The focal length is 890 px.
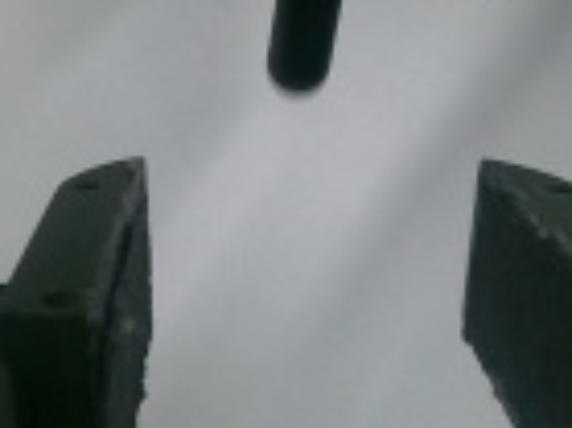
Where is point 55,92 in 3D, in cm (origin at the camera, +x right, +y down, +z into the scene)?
(-5.9, -3.1, 22.4)

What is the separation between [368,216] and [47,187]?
0.255 ft

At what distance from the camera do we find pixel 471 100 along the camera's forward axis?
24.5 cm

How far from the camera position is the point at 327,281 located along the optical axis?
0.21 meters

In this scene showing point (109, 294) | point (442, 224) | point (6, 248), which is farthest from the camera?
point (442, 224)

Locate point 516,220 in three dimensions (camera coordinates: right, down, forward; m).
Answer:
(0.023, 0.001, 0.093)

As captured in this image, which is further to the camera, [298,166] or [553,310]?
[298,166]

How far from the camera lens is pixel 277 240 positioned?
212 millimetres

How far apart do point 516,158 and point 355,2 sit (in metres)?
0.07

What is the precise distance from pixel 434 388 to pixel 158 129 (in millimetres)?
91

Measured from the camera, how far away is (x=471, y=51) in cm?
25.5

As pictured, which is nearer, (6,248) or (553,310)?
(553,310)

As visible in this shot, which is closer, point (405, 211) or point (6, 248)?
point (6, 248)

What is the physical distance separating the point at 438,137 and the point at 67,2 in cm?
10.7

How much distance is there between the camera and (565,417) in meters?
0.08

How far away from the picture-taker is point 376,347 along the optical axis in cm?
20.1

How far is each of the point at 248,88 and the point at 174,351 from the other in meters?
0.08

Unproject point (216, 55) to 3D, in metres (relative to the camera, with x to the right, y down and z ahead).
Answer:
(-0.019, -0.043, 0.238)

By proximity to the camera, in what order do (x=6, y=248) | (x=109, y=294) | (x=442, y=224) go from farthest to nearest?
1. (x=442, y=224)
2. (x=6, y=248)
3. (x=109, y=294)

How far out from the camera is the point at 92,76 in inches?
8.98

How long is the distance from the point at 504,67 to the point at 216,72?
0.08m

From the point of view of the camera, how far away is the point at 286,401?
19.1 cm

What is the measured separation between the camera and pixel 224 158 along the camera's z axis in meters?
0.22
